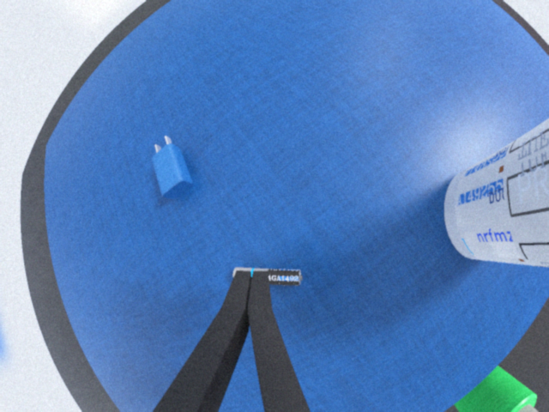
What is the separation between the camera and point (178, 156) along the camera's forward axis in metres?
0.158

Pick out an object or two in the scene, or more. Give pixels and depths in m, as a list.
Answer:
- plug (171, 171): 0.149 m
- battery (279, 275): 0.128 m

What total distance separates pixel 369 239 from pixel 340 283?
1.35 inches

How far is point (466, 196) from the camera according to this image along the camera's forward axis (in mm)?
91

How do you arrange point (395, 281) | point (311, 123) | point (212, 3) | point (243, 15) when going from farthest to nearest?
point (212, 3) > point (243, 15) > point (311, 123) > point (395, 281)

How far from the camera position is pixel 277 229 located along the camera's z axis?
0.470ft

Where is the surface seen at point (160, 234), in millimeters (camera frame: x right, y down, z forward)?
(-98, 25, 165)

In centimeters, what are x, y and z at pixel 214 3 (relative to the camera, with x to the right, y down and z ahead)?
(-9.0, -30.5, 21.0)

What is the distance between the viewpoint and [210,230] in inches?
6.07

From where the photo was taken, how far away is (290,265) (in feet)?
0.452

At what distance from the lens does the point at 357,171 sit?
5.37 inches

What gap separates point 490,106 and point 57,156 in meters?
0.651

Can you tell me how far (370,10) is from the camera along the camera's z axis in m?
0.153

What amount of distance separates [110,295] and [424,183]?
314 millimetres

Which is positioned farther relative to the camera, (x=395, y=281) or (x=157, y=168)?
(x=157, y=168)

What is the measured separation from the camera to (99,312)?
0.176 meters

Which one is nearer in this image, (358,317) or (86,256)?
(358,317)

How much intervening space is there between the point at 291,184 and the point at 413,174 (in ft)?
0.289
